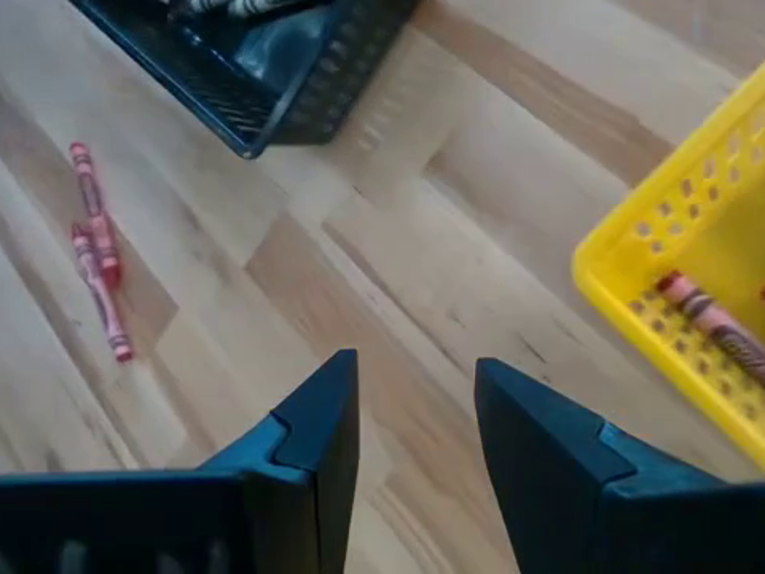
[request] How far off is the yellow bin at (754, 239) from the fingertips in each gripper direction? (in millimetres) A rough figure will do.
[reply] right 103, then up 14, then forward 56
